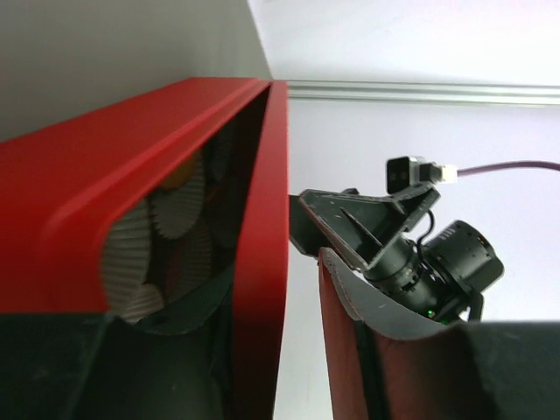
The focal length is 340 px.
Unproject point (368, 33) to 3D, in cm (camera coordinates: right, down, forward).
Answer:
(12.7, -26.7, 51.3)

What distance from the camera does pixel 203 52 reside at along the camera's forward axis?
0.983ft

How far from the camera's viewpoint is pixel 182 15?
0.830 ft

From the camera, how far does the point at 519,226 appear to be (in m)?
0.657

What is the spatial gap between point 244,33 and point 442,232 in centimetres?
34.2

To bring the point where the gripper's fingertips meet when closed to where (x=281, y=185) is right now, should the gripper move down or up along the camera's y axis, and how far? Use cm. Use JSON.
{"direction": "up", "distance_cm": 2.7}

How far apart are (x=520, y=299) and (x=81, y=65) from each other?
30.49 inches

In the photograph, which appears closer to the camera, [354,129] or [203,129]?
[203,129]

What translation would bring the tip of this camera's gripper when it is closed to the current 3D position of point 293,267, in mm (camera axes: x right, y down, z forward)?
(17, 95, 540)

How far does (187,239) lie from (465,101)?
0.664 meters

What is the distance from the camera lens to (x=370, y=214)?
0.978ft

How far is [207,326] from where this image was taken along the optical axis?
2.57 inches

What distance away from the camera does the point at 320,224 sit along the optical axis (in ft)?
0.922

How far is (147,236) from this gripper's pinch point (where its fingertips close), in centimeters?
6.7

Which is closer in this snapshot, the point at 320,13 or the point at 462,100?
the point at 320,13

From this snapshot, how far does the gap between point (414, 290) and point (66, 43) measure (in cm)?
34.3

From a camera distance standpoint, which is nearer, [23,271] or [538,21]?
[23,271]

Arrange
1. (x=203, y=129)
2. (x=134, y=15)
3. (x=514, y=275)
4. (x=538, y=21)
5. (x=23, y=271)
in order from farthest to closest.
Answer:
(x=514, y=275) → (x=538, y=21) → (x=134, y=15) → (x=203, y=129) → (x=23, y=271)

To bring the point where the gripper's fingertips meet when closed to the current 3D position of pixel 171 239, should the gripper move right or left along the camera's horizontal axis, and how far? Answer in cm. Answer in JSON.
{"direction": "left", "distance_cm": 6.3}

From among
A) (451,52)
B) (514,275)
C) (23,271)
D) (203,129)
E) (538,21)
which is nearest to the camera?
(23,271)

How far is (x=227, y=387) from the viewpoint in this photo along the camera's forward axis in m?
0.075

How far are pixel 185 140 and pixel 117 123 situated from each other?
0.038 metres

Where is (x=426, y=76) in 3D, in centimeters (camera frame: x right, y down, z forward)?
(26.8, -25.3, 63.9)

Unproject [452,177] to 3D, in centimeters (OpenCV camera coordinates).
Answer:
(17.9, -3.5, 36.1)

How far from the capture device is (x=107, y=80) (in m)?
0.172

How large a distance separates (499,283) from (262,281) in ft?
2.386

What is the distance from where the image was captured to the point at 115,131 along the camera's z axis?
0.130 meters
